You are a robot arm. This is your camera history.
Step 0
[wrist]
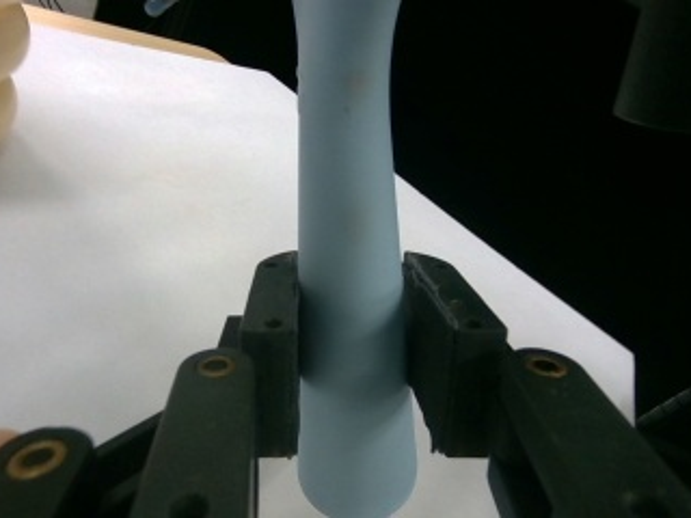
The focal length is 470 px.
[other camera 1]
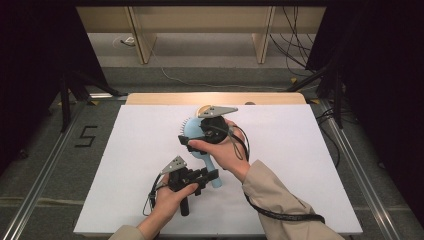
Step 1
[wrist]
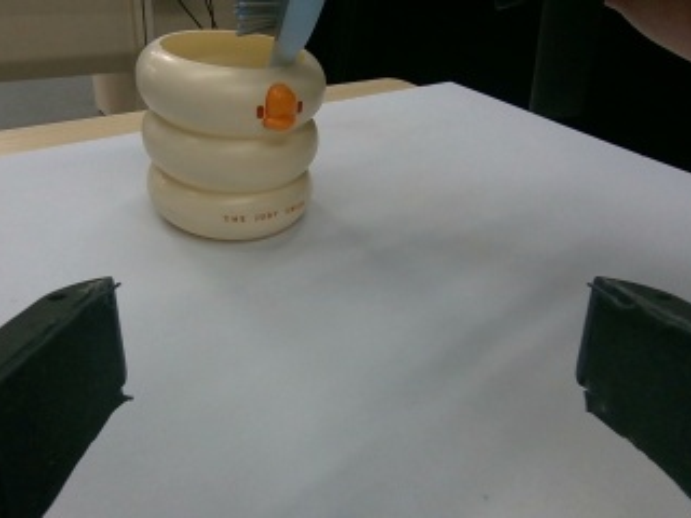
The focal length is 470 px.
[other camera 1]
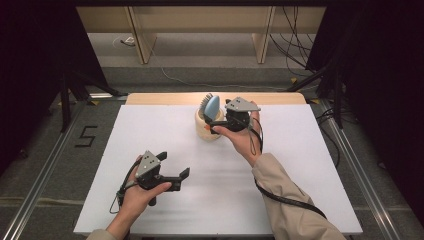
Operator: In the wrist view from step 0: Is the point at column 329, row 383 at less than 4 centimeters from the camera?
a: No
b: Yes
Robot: a
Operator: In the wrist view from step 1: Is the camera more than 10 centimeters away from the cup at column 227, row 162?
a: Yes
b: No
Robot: a
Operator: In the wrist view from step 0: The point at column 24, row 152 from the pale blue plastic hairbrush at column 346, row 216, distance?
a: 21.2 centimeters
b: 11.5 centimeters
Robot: a
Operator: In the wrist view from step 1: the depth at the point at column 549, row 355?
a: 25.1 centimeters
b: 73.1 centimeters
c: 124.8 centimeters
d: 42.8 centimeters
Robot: a
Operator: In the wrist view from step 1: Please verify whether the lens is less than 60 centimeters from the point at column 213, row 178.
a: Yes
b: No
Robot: a
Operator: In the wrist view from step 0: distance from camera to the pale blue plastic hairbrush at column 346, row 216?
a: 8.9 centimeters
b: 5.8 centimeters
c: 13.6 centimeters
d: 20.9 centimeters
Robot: a
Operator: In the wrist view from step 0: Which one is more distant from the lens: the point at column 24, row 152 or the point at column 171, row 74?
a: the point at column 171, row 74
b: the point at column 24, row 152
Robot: a
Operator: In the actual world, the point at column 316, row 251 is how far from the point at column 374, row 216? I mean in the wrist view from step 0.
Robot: 1.3 centimeters.
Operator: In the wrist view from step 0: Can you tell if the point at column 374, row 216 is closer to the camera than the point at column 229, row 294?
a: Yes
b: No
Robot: a
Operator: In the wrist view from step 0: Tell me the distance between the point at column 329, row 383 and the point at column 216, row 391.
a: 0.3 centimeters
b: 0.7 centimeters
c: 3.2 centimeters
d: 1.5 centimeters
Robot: c
